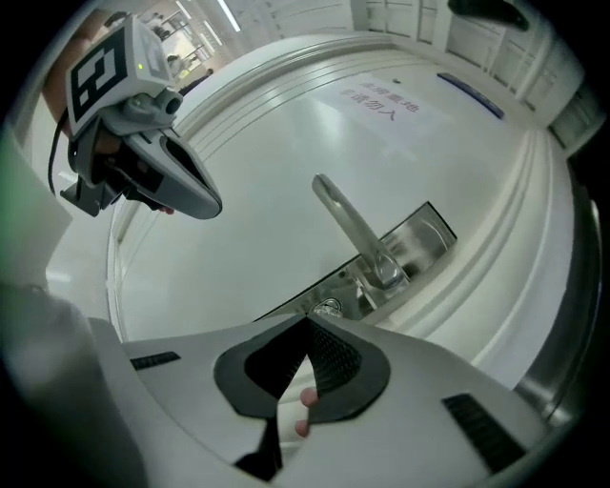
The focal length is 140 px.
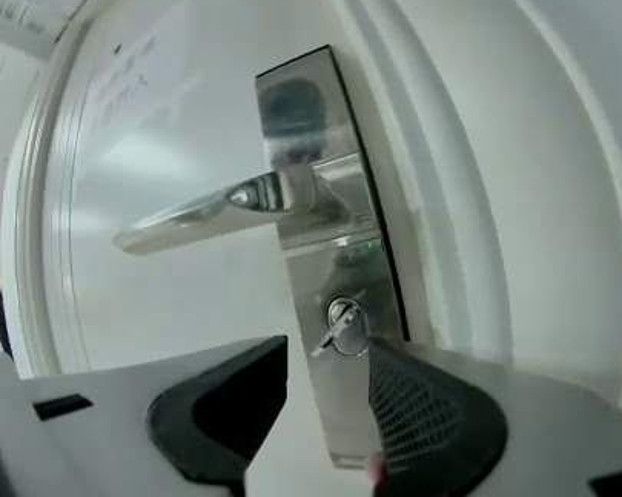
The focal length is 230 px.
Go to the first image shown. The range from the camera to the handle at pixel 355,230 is 12.3 centimetres.
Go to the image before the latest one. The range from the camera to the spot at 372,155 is 20.6 centimetres.
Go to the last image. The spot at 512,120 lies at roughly 7.6 centimetres from the camera.
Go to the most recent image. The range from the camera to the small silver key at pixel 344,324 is 13.7 centimetres.
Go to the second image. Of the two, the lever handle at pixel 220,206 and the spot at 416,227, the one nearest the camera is the lever handle at pixel 220,206.
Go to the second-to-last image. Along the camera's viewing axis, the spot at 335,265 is 18.4 centimetres out.
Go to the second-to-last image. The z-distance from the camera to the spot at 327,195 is 13.6 centimetres.
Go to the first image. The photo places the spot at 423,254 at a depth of 15.4 centimetres.
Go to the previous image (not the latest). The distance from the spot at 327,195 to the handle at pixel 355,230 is 4.3 centimetres.
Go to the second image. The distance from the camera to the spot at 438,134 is 9.5 centimetres.
